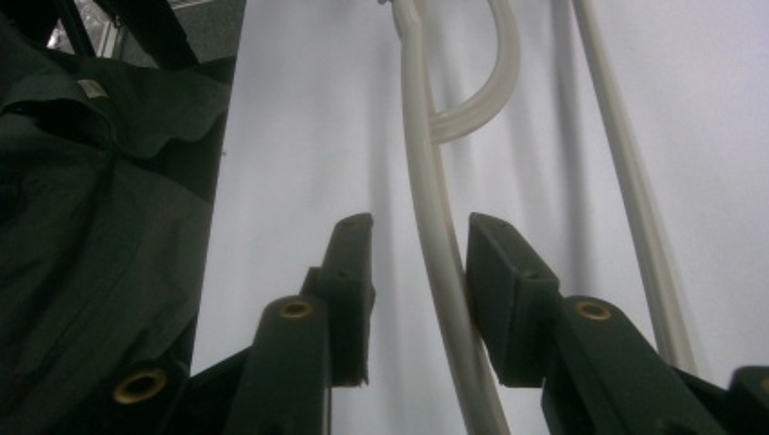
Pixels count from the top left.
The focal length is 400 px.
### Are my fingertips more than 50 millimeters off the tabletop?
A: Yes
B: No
A

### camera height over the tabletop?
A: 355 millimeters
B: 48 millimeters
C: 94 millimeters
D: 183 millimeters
D

